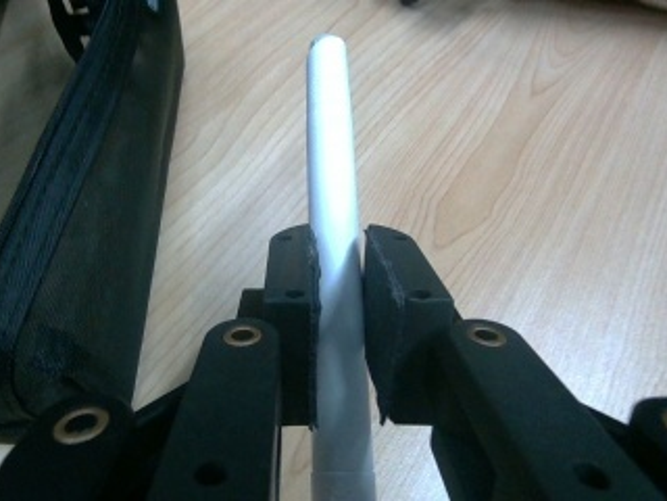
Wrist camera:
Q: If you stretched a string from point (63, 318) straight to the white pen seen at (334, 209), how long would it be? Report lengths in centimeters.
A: It's about 7.3cm.
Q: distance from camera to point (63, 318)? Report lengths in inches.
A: Estimated at 4.3in.
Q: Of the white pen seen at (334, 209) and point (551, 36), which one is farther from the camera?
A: Point (551, 36) is further away.
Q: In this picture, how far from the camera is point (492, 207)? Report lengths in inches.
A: Roughly 8.6in from the viewpoint.
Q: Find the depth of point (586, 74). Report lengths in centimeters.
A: Depth: 28.0cm.
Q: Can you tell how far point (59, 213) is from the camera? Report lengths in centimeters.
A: 11.3cm.
